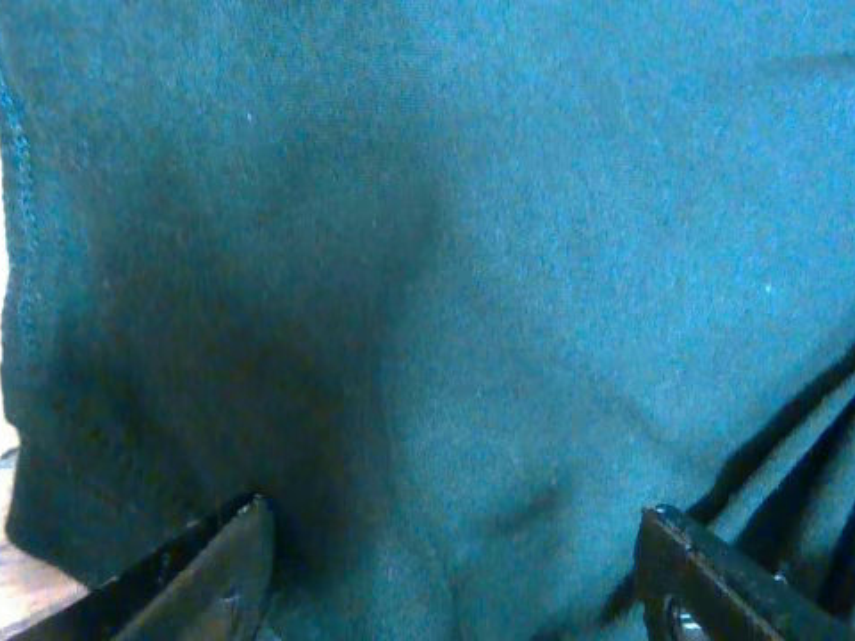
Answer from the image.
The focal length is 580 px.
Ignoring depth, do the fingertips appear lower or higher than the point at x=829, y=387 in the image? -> Lower
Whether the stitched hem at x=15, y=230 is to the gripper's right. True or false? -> False
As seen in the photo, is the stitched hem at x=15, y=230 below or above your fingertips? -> Above
